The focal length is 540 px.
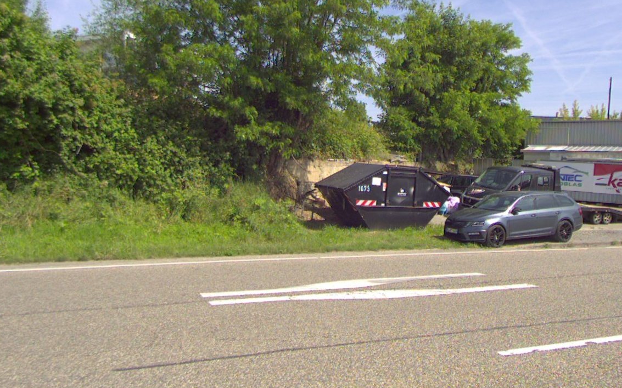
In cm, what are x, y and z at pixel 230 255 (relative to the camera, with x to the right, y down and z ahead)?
(-167, 123, 1137)

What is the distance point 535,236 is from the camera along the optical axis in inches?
646

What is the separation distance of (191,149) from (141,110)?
6.01 feet

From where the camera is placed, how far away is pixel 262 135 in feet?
52.9

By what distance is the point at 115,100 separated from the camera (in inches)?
603

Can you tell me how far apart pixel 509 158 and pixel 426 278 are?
24.5 meters

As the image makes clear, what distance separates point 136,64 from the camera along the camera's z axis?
16.9 meters

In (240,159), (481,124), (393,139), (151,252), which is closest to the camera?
(151,252)

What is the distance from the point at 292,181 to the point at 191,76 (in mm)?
4992

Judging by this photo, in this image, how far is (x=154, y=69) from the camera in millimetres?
16120

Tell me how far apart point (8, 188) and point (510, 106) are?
2909 cm

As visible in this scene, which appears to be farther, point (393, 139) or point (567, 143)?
point (567, 143)

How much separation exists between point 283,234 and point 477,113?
19.8 m

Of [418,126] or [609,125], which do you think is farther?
[609,125]

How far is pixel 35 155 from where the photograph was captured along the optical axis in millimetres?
14265

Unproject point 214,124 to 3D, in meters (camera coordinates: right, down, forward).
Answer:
(-3.11, -2.16, 17.52)

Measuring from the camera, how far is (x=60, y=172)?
46.2ft

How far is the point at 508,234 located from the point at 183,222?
381 inches

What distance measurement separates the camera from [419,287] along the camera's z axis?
8.24 meters

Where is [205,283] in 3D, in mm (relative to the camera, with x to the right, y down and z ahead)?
(-1621, 1310, 8336)

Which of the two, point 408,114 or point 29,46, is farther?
point 408,114

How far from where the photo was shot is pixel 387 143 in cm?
2965

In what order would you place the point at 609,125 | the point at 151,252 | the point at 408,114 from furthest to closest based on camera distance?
the point at 609,125, the point at 408,114, the point at 151,252
